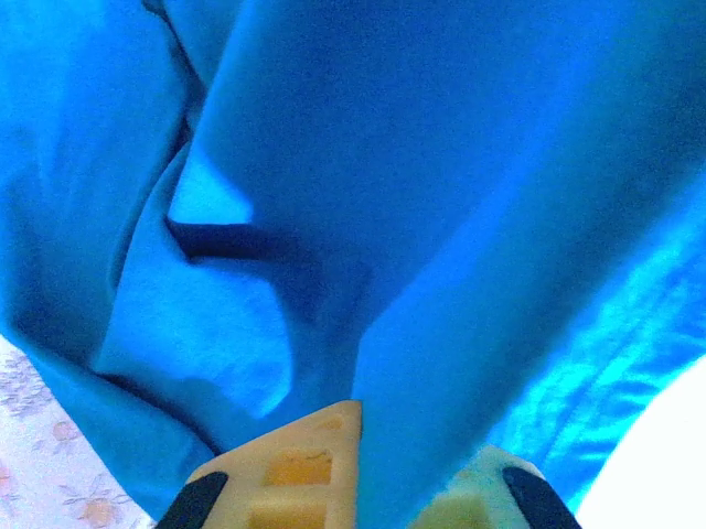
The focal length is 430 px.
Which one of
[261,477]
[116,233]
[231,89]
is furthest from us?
[116,233]

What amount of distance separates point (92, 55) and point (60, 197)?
0.068 m

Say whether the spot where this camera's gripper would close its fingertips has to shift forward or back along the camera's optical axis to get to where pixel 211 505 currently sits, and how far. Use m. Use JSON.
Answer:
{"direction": "back", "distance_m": 0.038}

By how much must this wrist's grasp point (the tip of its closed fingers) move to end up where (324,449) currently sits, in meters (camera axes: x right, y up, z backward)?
(-0.007, 0.004, 0.022)

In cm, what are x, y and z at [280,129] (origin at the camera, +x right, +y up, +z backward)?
(-2.9, 5.1, -16.2)

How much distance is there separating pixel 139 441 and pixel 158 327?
0.175ft

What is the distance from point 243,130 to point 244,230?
0.132 ft

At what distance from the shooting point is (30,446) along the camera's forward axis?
20.6 cm

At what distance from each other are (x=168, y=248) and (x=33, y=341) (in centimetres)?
8.5

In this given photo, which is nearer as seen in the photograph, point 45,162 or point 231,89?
point 231,89

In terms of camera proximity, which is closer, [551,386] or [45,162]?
[551,386]

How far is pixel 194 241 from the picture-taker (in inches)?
6.95

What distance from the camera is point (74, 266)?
203mm

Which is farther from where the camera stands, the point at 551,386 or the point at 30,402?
the point at 30,402

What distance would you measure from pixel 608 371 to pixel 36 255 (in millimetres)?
256

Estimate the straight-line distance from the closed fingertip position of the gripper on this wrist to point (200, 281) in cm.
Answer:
10.2

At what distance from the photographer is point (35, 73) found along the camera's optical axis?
196 mm

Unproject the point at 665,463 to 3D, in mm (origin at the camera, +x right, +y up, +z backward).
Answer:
(121, -78, -166)

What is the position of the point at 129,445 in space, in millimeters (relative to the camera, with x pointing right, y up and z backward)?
(-99, -79, -186)

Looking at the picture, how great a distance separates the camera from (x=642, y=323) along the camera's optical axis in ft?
0.533

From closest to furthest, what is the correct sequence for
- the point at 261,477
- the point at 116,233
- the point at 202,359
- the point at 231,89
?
the point at 261,477
the point at 231,89
the point at 202,359
the point at 116,233

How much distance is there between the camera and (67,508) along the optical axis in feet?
0.656

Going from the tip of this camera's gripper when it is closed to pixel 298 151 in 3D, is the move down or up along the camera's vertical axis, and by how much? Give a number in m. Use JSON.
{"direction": "up", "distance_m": 0.078}

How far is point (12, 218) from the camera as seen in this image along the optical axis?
198mm

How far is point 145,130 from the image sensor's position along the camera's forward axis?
0.657ft

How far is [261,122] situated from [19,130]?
131 mm

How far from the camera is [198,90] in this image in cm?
20.2
